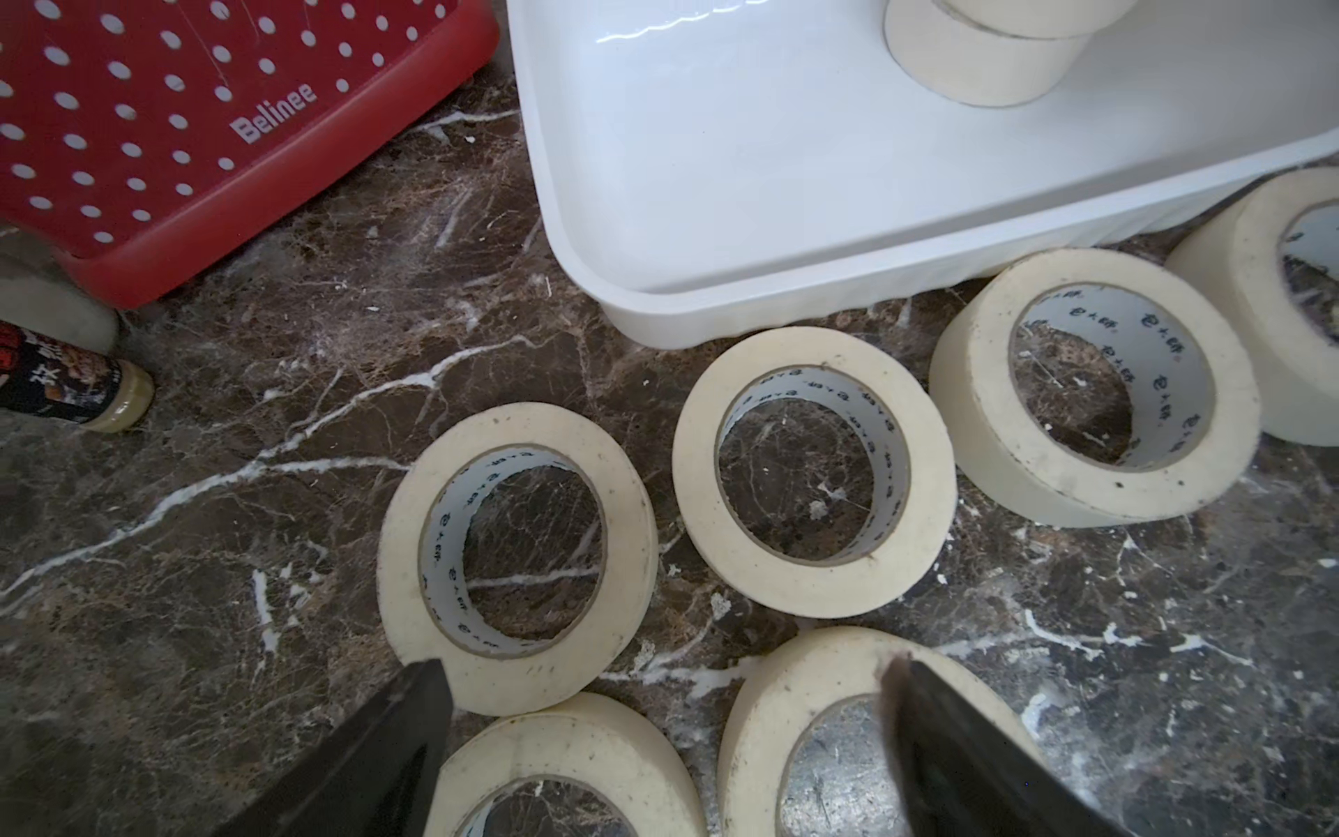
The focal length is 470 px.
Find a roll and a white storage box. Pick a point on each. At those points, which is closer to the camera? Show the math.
Roll: pixel (509, 675), depth ~ 18.0 cm
White storage box: pixel (760, 184), depth ~ 27.4 cm
Comparison: 18.0 < 27.4
Answer: roll
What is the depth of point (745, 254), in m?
0.263
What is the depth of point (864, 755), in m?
0.197
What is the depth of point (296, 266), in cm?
28.4
